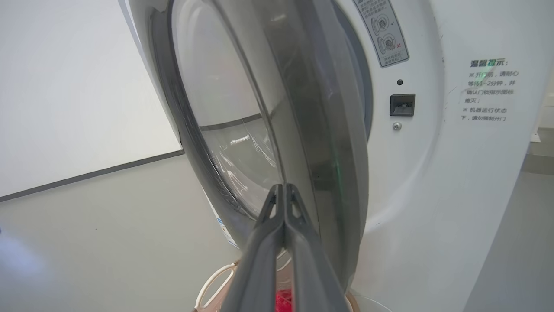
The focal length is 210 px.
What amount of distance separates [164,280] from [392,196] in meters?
0.665

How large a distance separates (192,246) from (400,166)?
0.699 meters

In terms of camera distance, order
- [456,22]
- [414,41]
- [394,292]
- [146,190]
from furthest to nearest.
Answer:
[146,190] > [394,292] > [414,41] > [456,22]

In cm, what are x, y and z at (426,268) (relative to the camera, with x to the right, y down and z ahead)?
(17.4, 13.2, 23.9)

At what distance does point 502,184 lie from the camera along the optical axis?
0.160 meters

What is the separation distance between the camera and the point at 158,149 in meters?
1.329

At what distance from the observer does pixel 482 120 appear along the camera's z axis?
0.152 m

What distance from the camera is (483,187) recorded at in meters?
0.169

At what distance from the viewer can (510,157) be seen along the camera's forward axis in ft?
0.491

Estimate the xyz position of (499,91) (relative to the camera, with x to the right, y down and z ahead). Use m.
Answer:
(0.155, -0.044, 0.139)

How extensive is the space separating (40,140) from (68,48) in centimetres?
56.1

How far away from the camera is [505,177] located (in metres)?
0.157

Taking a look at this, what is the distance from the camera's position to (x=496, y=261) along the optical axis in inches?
7.39

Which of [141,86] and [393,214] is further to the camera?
[141,86]

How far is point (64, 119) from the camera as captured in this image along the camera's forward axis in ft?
3.831

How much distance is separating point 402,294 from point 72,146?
1697 mm

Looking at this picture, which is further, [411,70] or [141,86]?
[141,86]

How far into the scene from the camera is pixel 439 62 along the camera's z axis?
15.6cm

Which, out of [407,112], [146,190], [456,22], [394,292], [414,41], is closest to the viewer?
[456,22]

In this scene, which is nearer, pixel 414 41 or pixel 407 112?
pixel 414 41

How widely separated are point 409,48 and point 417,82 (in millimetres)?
30

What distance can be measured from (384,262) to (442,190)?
13.9 centimetres

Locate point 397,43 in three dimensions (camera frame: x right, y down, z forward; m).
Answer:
(0.104, -0.095, 0.178)
